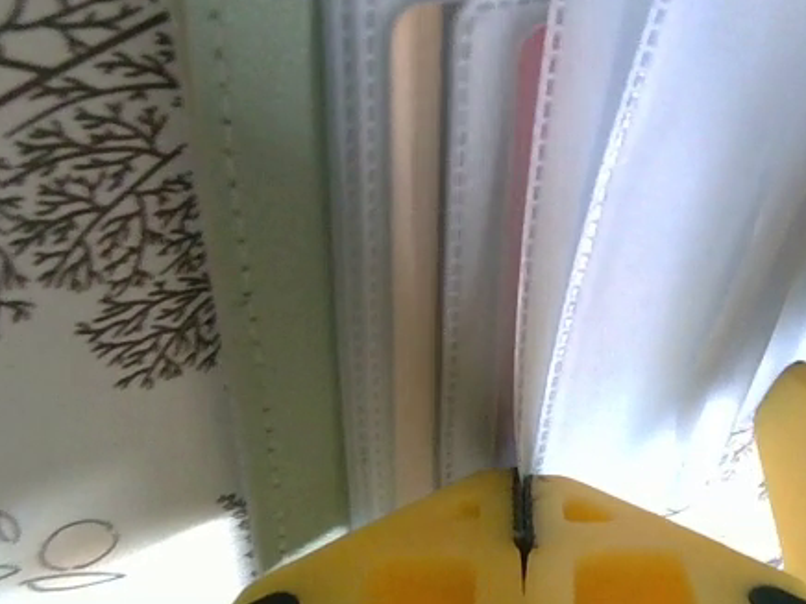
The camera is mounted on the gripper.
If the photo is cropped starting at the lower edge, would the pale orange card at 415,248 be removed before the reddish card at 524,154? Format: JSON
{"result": "yes"}
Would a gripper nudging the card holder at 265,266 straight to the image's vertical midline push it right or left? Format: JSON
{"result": "right"}
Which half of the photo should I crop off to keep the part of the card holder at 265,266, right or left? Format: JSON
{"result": "right"}
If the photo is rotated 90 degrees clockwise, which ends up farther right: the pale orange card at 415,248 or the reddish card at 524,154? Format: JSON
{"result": "the reddish card"}
